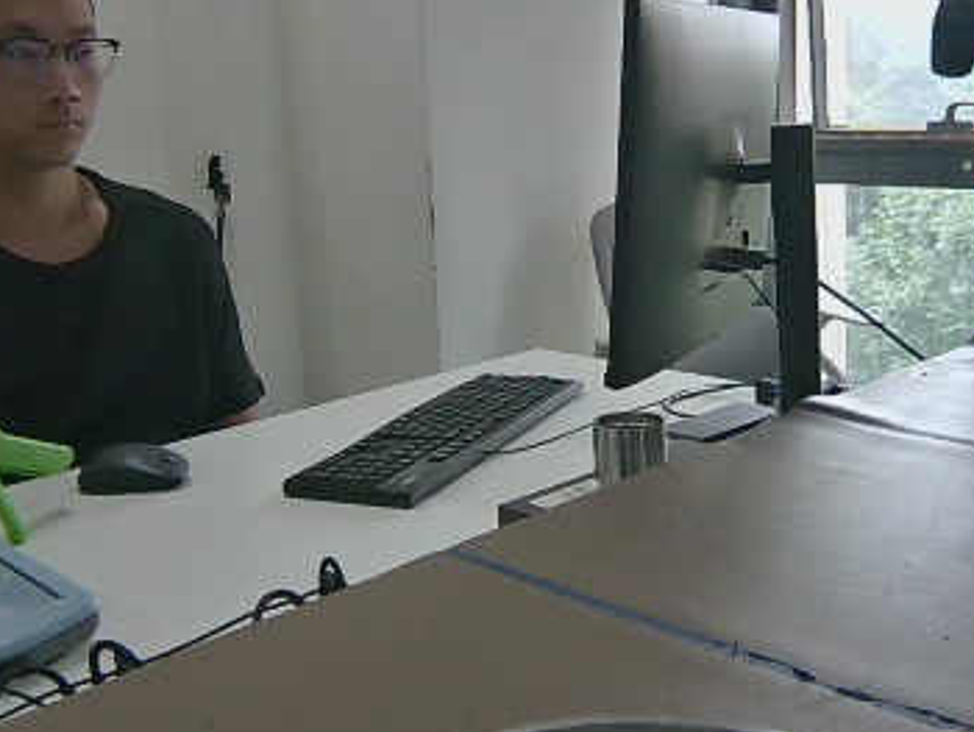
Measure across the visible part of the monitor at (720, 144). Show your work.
Real span ≈ 31.7 cm
Endpoints: (713, 338), (726, 10)
Span in the image = √((726 - 713)² + (338 - 10)²) = 328 px
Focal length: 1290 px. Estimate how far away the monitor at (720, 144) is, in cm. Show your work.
Distance from the camera = focal length × real span / span in the image = 1290 × 31.7 / 328 = 124.7 cm
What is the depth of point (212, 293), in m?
1.60
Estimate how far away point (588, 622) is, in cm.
69.8
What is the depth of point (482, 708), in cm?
60.7
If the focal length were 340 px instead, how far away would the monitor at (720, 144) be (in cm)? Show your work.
Distance from the camera = focal length × real span / span in the image = 340 × 31.7 / 328 = 32.9 cm
